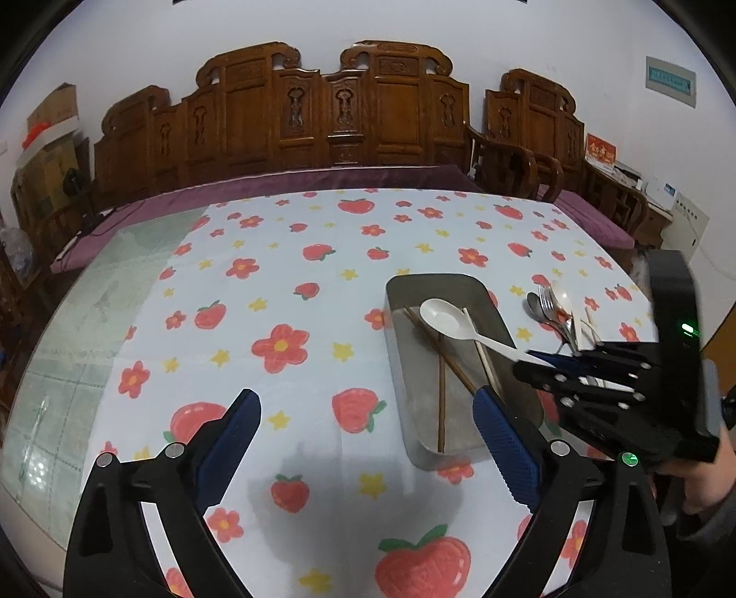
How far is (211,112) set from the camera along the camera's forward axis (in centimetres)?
94.0

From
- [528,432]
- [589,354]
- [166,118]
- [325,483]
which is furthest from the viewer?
[166,118]

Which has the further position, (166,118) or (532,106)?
(532,106)

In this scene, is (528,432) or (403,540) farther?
(403,540)

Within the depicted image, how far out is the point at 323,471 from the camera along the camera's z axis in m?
0.22

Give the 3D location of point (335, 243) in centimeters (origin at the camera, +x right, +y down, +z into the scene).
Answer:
(-5.5, -11.9, 47.4)

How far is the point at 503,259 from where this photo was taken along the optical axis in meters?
0.46

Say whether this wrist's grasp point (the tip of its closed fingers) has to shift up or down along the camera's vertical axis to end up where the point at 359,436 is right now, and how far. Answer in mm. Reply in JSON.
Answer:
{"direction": "down", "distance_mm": 81}

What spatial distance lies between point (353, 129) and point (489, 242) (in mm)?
953

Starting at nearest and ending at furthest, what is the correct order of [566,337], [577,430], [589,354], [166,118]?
[577,430]
[589,354]
[566,337]
[166,118]

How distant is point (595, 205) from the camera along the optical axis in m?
1.12

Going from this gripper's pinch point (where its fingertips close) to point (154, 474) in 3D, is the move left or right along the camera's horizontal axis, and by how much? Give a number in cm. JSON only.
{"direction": "left", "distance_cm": 5.9}

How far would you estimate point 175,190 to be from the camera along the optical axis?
110.1cm

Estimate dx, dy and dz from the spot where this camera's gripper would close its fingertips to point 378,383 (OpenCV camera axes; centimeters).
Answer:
(1.2, 3.9, 15.8)

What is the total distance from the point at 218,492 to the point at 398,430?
20.8 centimetres

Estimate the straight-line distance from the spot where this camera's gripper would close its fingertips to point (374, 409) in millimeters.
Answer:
150

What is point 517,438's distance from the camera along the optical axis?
3.01 inches

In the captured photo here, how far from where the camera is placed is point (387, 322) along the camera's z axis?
310mm

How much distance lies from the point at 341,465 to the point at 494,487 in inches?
5.66

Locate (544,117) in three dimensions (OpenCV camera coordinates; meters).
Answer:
(0.963, -1.066, 1.034)

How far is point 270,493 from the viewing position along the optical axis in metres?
0.20

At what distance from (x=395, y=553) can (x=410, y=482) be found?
68 millimetres

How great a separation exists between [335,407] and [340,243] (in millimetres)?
297

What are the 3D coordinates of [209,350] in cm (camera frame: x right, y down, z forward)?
(-19.5, 4.7, 30.9)

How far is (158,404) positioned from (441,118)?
144.3 centimetres

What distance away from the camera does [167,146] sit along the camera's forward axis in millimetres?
981

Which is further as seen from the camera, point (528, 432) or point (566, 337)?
point (566, 337)
